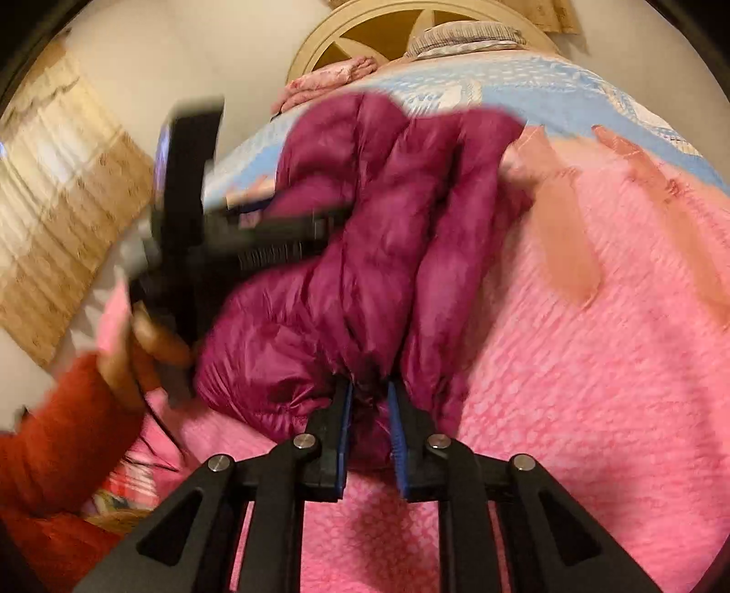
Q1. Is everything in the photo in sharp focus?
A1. No, the hand and the black device on the left are blurred, while the gripper jaws look fairly sharp.

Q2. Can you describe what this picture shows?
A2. A black two-jawed gripper holds a bunched-up, quilted magenta garment over a bed with a pink and blue cover, while a hand in an orange-red sleeve holds a black device at the left.

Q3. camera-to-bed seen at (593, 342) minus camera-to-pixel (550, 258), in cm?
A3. -3.5cm.

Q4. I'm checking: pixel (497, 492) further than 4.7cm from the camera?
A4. Yes.

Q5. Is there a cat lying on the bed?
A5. No, there is no cat on the bed.

